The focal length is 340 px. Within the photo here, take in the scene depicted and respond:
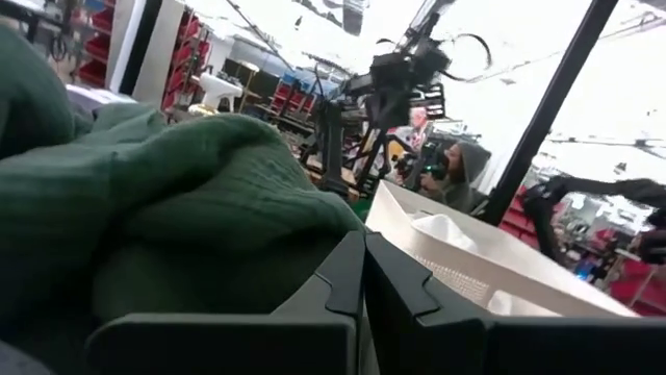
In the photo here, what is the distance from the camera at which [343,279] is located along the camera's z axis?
7.2 centimetres

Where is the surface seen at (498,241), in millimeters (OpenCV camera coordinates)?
(332, 103, 682)

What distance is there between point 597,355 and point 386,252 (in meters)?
0.053

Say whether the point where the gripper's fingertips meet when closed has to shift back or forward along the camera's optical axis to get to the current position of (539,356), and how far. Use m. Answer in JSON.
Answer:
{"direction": "back", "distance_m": 0.074}

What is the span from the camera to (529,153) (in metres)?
0.721

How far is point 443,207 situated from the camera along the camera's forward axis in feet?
2.342

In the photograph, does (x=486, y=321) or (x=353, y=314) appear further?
(x=353, y=314)

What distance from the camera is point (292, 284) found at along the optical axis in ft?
0.516

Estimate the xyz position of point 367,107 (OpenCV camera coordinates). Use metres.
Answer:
(0.056, -0.142, 0.579)

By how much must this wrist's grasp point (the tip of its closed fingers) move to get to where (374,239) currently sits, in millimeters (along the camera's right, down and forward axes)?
(1, -5, -12)

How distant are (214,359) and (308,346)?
0.034ft

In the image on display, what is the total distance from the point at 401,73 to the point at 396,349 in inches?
21.71

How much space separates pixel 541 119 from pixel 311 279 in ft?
2.598

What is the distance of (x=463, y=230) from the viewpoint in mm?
698

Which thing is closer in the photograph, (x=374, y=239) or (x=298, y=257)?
(x=374, y=239)

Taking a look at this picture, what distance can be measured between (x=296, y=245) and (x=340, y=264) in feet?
0.274

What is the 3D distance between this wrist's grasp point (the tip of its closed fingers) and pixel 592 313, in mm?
370

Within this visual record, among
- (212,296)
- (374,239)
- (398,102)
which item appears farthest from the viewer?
(398,102)

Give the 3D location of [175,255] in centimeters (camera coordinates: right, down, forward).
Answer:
(-7.4, 3.0, 15.4)

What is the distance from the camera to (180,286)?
0.153 meters

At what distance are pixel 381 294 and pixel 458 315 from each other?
0.025 metres

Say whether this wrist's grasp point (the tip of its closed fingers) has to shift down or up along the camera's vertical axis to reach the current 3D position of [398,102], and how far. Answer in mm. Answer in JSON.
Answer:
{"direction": "up", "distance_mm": 161}

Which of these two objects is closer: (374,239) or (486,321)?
(486,321)

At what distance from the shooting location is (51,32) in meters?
3.595

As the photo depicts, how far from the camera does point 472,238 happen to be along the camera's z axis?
692 millimetres

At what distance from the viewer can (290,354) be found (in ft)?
0.116

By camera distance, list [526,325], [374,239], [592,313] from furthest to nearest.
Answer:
1. [592,313]
2. [374,239]
3. [526,325]
